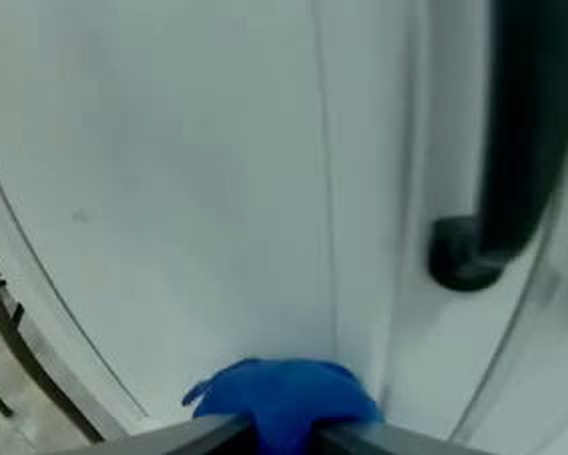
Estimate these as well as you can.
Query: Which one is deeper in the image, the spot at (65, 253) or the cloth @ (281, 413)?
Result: the spot at (65, 253)
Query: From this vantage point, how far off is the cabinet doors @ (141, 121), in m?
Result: approx. 0.081m
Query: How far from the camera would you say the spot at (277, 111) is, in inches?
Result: approx. 2.6in
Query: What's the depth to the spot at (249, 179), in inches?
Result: approx. 3.1in
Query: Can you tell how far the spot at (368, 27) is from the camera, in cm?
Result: approx. 5.1cm
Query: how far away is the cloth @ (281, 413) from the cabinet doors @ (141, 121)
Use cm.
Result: approx. 10.2cm
